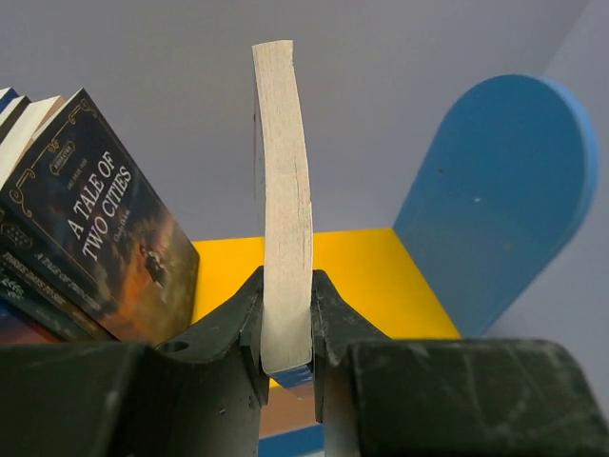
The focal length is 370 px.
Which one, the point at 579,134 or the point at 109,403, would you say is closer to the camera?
the point at 109,403

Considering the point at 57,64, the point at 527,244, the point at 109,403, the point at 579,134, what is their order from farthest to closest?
the point at 57,64 > the point at 527,244 > the point at 579,134 > the point at 109,403

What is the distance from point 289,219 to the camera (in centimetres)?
11.5

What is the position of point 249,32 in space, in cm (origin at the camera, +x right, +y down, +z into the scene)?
(-7.1, -24.8, 45.6)

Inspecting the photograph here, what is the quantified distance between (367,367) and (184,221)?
62.2cm

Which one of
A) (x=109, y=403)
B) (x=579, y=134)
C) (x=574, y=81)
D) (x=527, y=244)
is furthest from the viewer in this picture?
(x=574, y=81)

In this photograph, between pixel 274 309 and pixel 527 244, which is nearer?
pixel 274 309

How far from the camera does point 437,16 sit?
1.668ft

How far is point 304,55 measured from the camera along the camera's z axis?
492 millimetres

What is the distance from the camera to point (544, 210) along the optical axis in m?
0.308

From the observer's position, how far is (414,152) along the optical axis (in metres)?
0.669

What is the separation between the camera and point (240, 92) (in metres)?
0.499

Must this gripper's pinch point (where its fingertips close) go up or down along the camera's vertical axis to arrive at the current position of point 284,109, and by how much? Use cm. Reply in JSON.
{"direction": "up", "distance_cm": 5.8}

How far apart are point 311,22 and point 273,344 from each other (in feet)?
1.553

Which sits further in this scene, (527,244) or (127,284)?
(527,244)

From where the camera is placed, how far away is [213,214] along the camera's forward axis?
0.627 meters

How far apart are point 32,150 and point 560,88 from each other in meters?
0.383

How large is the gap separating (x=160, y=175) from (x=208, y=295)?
0.232 metres

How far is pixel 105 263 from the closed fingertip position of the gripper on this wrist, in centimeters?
18.5

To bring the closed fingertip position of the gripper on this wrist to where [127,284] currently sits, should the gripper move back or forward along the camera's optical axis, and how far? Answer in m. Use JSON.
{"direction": "forward", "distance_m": 0.139}

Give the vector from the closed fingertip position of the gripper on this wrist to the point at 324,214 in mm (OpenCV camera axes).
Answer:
(39, -52, 557)

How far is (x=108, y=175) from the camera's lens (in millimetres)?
300

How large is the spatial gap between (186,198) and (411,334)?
1.277ft

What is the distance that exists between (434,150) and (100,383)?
0.439 metres

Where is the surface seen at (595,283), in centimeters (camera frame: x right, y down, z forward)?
(45.5, 7.8, 58.2)

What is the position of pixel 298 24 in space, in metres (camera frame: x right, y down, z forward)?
(-0.011, -0.264, 0.466)

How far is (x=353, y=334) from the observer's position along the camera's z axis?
0.266 feet
